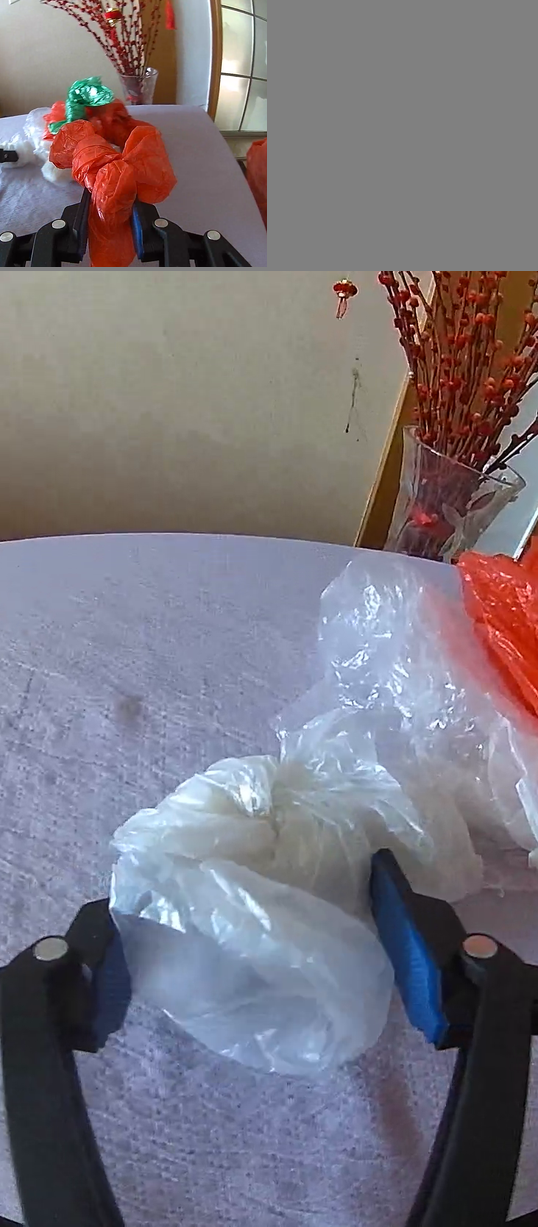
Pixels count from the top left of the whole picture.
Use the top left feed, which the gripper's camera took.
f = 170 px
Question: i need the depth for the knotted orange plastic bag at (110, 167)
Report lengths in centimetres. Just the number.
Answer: 10.5

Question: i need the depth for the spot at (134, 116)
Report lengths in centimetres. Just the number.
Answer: 36.8

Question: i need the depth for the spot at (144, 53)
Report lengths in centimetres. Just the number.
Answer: 51.2

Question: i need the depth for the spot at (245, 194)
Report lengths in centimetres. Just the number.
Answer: 18.9

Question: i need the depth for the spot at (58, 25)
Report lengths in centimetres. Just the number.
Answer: 71.2

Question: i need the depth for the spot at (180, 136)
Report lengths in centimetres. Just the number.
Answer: 30.1

